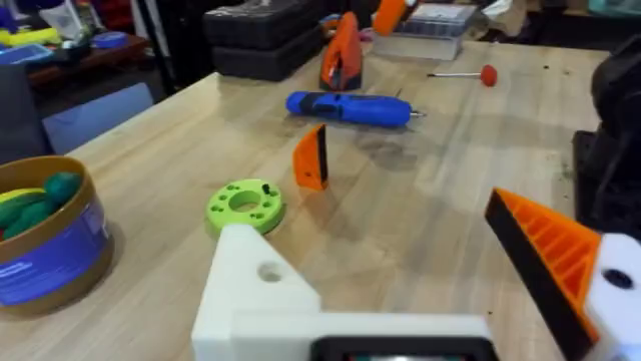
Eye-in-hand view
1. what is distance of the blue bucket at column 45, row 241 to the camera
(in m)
It's roughly 0.302 m from the lens.
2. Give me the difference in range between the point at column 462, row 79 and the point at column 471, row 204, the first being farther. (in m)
I'd say 0.278 m.
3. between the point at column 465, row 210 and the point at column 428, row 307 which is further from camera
The farther one is the point at column 465, row 210.
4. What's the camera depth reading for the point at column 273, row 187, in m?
Close to 0.440 m.
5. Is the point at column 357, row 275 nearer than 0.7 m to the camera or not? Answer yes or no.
yes
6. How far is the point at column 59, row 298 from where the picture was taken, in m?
I'd estimate 0.339 m.
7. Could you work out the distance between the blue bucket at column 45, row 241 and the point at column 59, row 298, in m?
Around 0.071 m, point to point.
